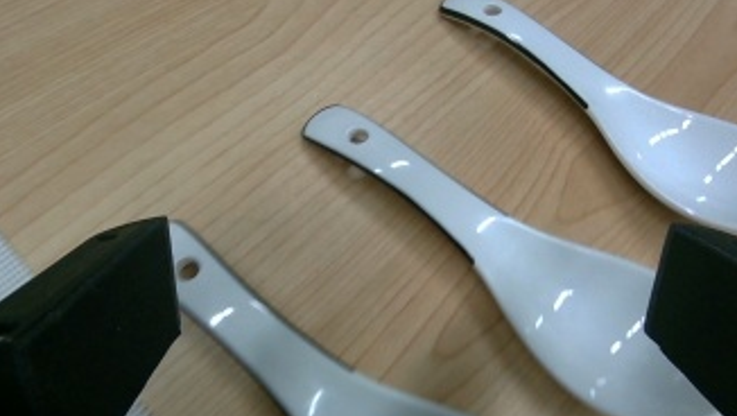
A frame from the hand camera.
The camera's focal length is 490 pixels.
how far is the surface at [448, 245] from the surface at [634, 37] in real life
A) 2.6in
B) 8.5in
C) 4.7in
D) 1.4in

C) 4.7in

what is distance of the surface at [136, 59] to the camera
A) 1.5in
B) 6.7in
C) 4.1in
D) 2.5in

B) 6.7in

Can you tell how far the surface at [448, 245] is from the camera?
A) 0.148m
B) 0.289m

A) 0.148m

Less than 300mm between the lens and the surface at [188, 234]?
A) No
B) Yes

B) Yes

